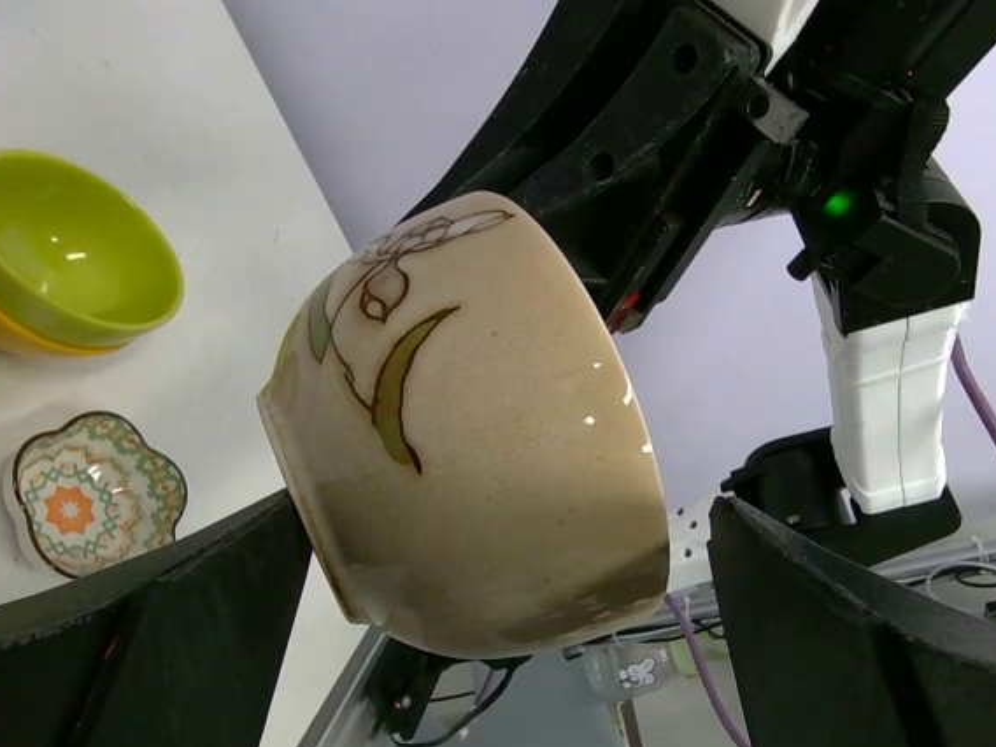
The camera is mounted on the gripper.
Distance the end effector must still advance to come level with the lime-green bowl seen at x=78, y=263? 243 mm.
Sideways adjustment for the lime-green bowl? 268 mm to the left.
